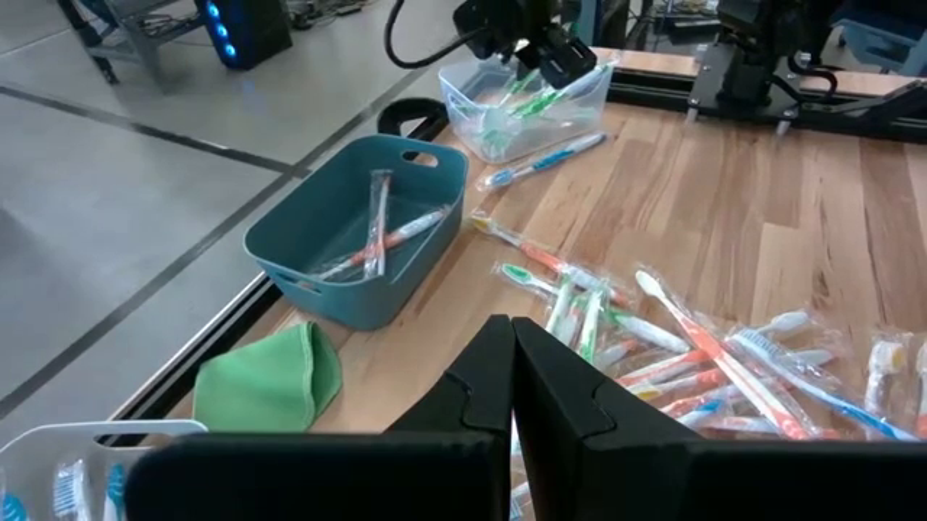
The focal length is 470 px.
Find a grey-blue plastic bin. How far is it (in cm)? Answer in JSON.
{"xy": [310, 230], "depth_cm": 47.2}
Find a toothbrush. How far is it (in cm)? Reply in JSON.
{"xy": [764, 400], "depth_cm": 32.2}
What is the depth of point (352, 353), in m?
0.406
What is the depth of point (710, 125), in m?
0.610
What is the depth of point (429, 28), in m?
3.398
